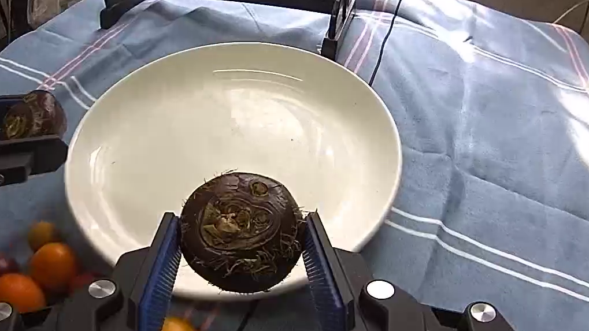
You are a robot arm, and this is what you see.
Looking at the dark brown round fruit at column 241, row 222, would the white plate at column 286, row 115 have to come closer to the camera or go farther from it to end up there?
closer
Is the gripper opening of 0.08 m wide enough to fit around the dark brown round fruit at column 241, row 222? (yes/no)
yes
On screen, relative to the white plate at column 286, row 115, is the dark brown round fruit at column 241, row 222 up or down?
down
